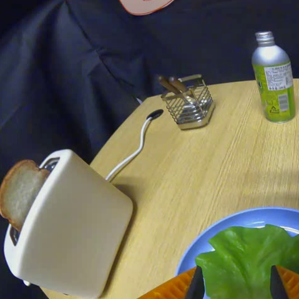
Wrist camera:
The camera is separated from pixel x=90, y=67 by 0.913 m.
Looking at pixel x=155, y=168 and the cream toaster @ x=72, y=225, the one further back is pixel x=155, y=168.
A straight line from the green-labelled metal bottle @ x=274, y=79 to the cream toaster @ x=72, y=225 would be 0.384 m long.
